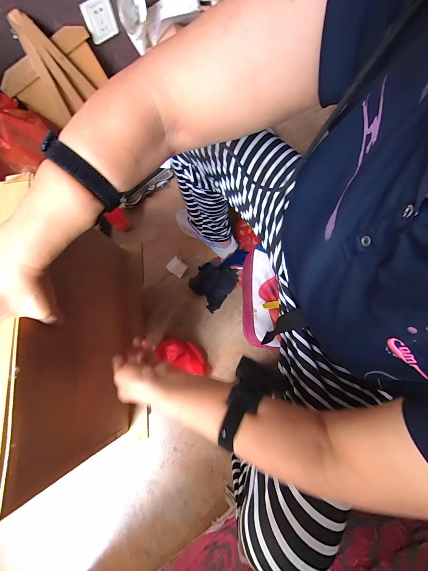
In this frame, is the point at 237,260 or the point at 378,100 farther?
the point at 237,260

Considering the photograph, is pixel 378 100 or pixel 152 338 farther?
pixel 152 338

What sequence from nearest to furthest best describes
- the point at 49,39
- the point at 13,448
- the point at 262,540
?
the point at 13,448, the point at 262,540, the point at 49,39

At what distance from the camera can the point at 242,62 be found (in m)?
0.188

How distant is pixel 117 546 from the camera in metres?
0.649

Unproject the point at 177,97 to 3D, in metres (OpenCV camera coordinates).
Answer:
(-0.032, -0.165, 0.214)

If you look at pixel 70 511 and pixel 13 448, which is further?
pixel 70 511

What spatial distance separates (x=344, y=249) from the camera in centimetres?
24.4

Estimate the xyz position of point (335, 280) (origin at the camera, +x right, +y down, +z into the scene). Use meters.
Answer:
(0.128, -0.006, 0.256)

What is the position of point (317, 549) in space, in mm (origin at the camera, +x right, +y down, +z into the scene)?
(114, 290, 269)

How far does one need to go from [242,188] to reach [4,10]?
76.7cm

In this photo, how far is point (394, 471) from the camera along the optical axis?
18.7 cm

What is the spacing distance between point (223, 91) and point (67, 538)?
1.162 meters

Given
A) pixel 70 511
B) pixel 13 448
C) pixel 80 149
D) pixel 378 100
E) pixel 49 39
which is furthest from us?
pixel 70 511

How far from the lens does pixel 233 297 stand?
0.836m

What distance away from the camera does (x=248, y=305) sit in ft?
1.841

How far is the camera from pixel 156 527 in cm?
66.8

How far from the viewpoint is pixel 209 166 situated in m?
0.461

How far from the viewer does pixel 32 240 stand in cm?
23.4

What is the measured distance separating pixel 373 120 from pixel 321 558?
1.407ft

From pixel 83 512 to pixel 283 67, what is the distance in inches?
46.69

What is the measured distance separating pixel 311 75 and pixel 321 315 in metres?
0.221

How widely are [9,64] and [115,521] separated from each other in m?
1.406
